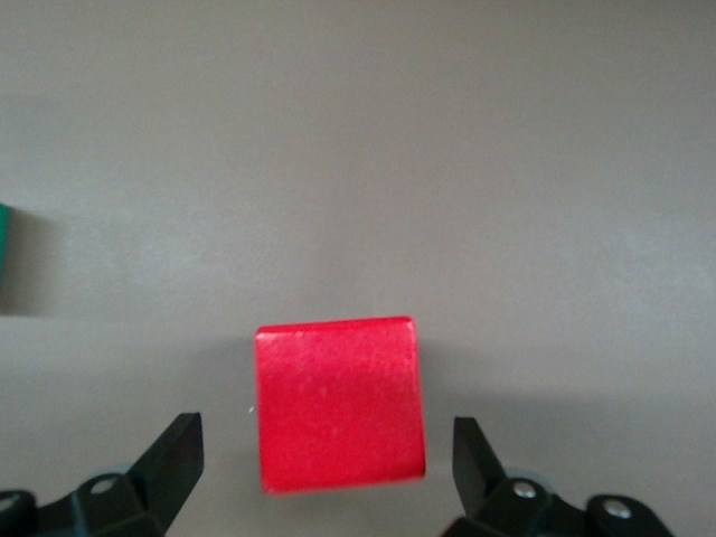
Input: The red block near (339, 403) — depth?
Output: 13.2cm
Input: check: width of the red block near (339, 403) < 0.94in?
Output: No
